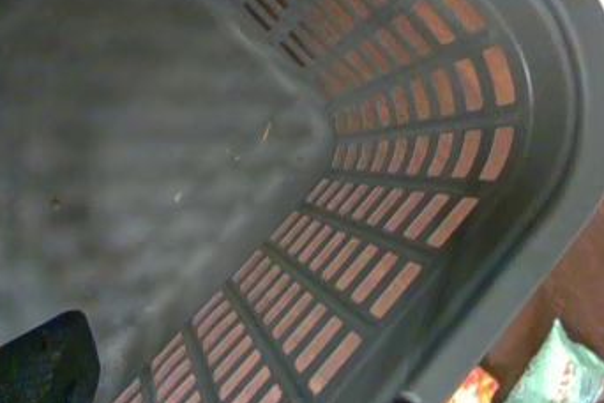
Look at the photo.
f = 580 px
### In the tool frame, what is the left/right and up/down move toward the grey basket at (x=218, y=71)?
Left: 0.121m, down: 0.068m

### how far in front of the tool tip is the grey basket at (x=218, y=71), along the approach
0.325m

